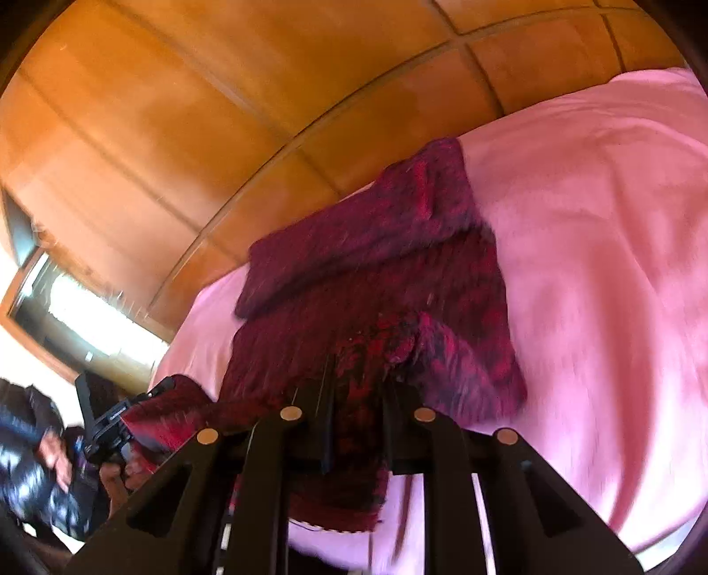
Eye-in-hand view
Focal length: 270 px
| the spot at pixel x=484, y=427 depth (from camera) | 13.4 cm. |
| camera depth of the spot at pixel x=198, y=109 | 37.9 cm. |
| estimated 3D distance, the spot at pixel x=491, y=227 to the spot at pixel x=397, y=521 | 25.2 cm. |
